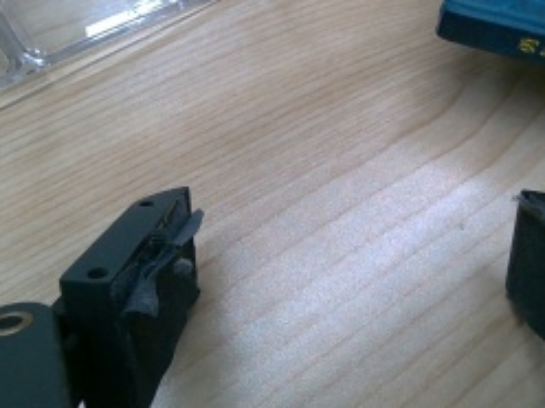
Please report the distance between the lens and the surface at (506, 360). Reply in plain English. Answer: About 9.2 cm from the camera.
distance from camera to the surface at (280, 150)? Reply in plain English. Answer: Close to 12.1 cm.
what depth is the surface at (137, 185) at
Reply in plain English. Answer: About 11.8 cm.
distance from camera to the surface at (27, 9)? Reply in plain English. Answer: That's 15.2 cm.
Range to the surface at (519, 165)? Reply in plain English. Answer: Looks like 11.4 cm.
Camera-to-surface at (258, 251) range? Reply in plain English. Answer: Close to 10.8 cm.
